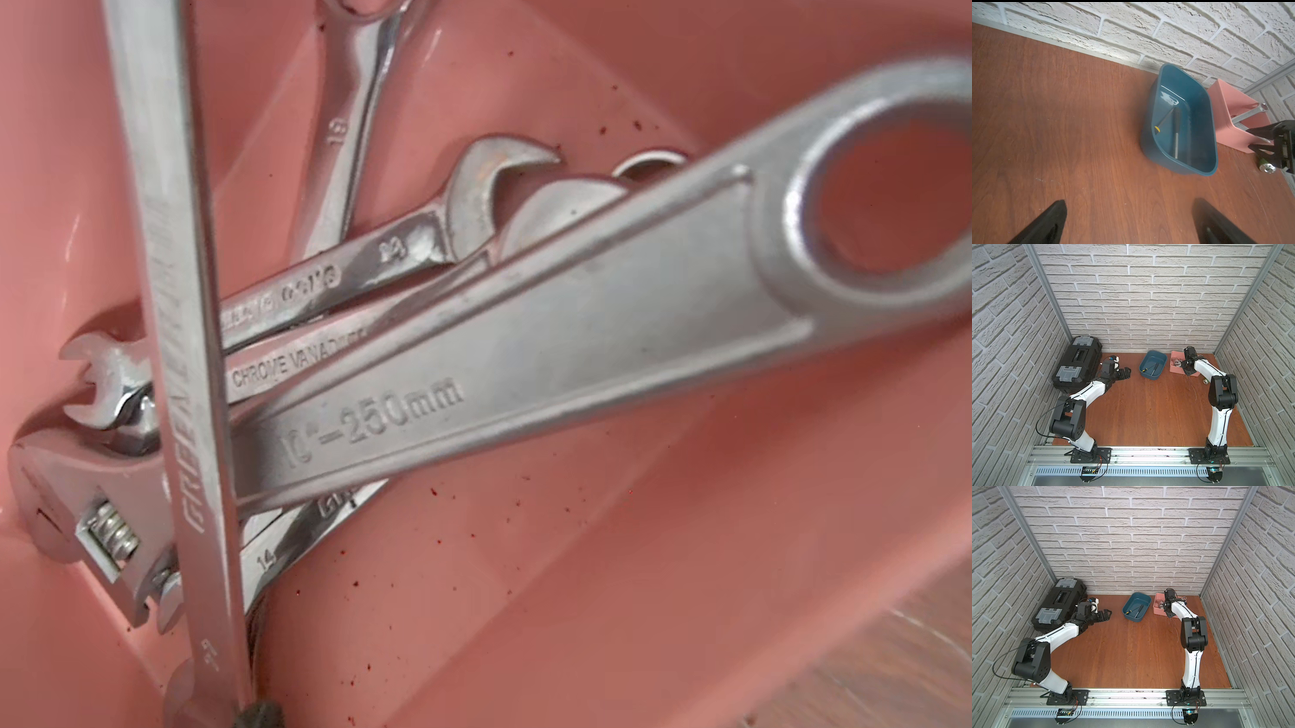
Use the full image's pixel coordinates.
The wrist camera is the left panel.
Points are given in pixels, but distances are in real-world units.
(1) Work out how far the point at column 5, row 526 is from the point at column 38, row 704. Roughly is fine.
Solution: 6 centimeters.
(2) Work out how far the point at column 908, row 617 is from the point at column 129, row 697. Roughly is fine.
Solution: 21 centimeters.
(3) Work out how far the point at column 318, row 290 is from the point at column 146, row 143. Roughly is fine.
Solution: 6 centimeters.
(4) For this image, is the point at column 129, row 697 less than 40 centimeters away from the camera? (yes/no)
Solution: Yes.
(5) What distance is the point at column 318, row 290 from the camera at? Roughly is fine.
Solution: 14 centimeters.
